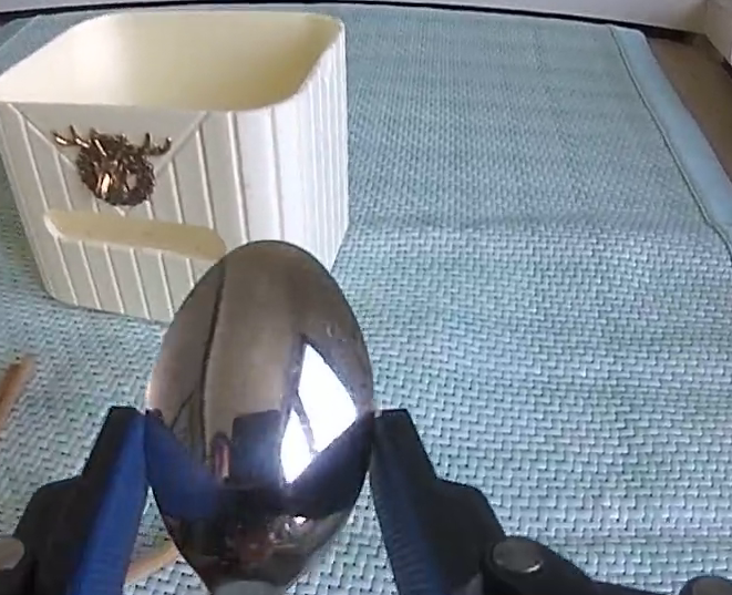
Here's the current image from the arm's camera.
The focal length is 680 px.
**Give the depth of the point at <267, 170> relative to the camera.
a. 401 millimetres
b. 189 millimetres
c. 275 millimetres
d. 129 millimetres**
c.

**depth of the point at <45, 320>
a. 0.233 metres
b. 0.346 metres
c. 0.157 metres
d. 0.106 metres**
b.

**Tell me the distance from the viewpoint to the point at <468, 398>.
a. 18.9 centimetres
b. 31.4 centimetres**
b.

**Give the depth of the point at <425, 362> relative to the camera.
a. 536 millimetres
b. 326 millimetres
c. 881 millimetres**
b.

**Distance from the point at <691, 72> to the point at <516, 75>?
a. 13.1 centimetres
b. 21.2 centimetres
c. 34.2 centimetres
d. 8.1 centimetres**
b.

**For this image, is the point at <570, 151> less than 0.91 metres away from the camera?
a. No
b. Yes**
b.

